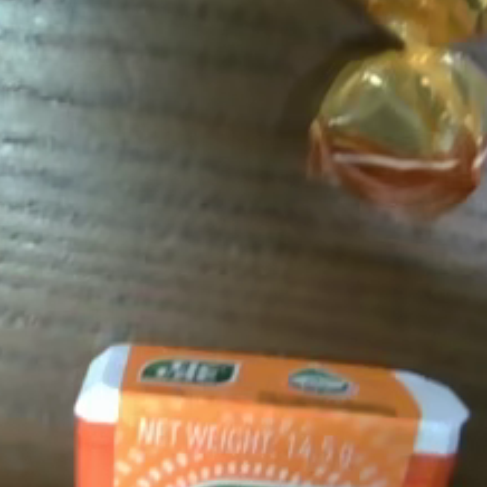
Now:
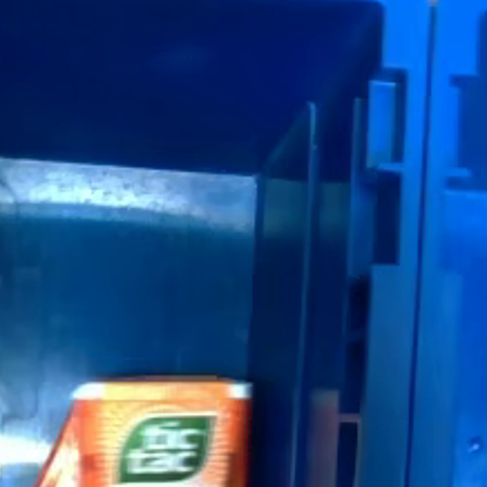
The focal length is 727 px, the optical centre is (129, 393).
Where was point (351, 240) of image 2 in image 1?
out of view
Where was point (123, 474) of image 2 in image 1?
moved
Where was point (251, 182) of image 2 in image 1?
out of view
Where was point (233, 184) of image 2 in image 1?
out of view
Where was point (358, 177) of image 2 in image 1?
out of view
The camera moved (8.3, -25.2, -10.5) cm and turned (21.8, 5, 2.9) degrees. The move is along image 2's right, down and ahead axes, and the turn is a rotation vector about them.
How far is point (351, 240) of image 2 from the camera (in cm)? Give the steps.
Match in image 1: out of view, so can't triangulate
Estimated depth ≈ 11.5 cm
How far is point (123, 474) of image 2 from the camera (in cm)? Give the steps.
Match in image 1: it moved, so can't triangulate
Estimated depth ≈ 15.1 cm
